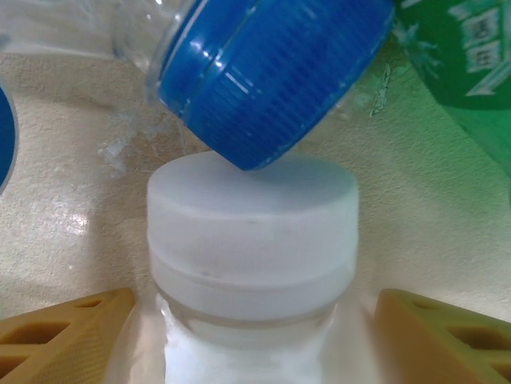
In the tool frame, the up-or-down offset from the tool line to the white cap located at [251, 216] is 4.2 centimetres up.
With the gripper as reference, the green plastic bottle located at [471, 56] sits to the right.
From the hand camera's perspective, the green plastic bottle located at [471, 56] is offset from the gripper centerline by 7.0 centimetres up.
